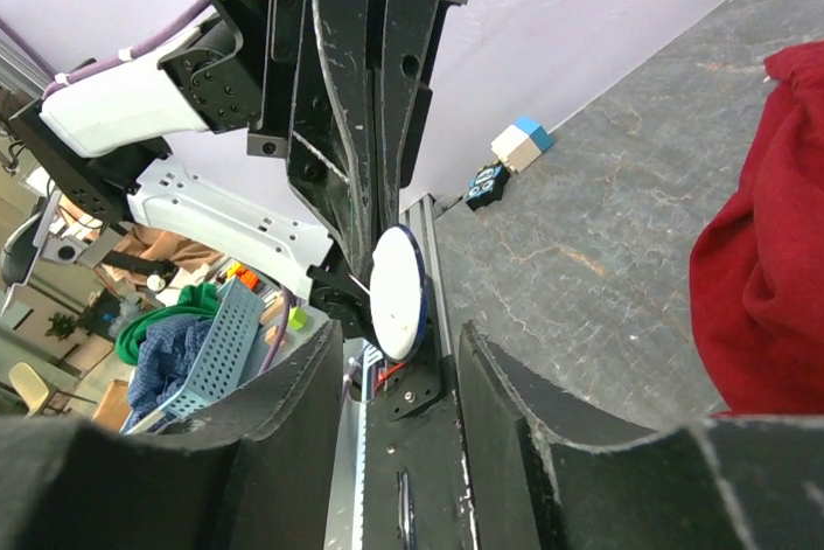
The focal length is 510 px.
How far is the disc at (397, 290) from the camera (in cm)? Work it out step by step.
True size ≈ 4.2 cm
Opposite edges: (395, 227), (400, 361)
Apparent size = sqrt((400 - 395)^2 + (361 - 227)^2) = 134 px
Depth = focal length * true size / apparent size = 510 * 4.2 / 134 = 16.0 cm
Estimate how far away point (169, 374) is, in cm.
80.6
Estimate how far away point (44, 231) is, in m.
0.660
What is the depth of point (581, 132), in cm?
61.9
